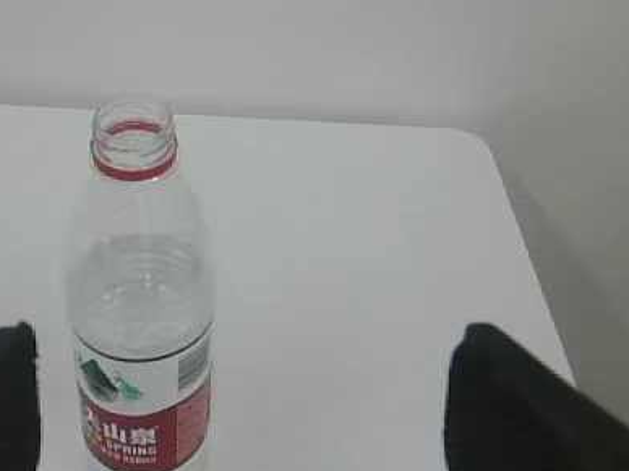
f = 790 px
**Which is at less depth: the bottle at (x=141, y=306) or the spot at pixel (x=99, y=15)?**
bottle at (x=141, y=306)

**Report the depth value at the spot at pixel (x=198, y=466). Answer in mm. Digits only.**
417

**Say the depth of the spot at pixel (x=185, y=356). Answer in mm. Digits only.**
333

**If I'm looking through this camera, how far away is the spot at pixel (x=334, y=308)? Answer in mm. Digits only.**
521

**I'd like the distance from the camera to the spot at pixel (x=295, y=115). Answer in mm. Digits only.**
677

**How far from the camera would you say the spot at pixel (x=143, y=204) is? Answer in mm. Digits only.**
285

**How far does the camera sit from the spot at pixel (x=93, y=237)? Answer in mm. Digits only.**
297

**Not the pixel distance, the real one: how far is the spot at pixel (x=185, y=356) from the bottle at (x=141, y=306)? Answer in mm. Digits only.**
34

